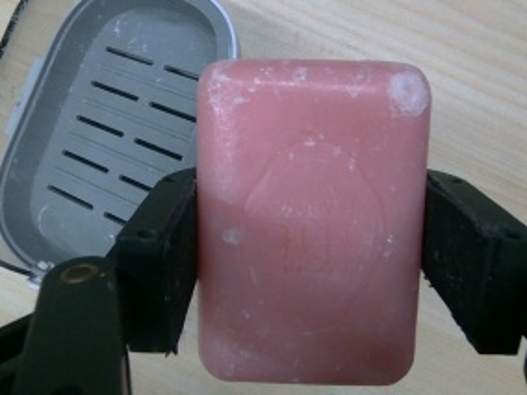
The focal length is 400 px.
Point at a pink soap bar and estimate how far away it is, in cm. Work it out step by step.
Position in the image: (312, 130)
Edges: (200, 218), (422, 224)
Size in pixels = sqrt((422 - 200)^2 + (224 - 218)^2) = 222 px
True size: about 4.8 cm
Distance from the camera = focal length * true size / size in pixels = 400 * 4.8 / 222 = 8.6 cm
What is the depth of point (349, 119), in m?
0.08
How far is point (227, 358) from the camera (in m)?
0.09
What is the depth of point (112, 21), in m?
0.17
